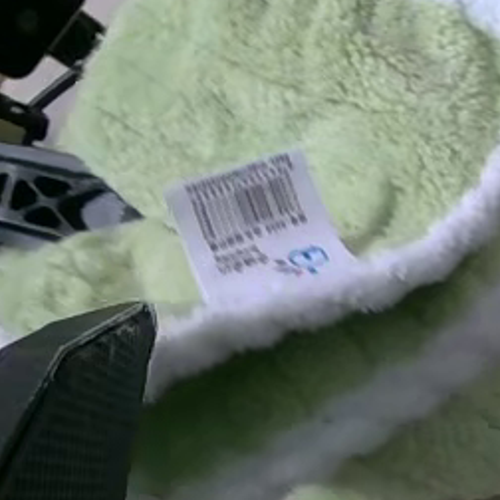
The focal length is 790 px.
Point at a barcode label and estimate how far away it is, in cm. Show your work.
Location: (249, 217)
Endpoints: (189, 256), (326, 208)
Span in the image = √((326 − 189)² + (256 − 208)²) = 145 px
Real span ≈ 2.6 cm
Depth = focal length × real span / span in the image = 790 × 2.6 / 145 = 14.2 cm
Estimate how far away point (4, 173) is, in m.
0.224
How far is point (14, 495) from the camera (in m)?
0.062
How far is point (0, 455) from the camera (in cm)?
6.2
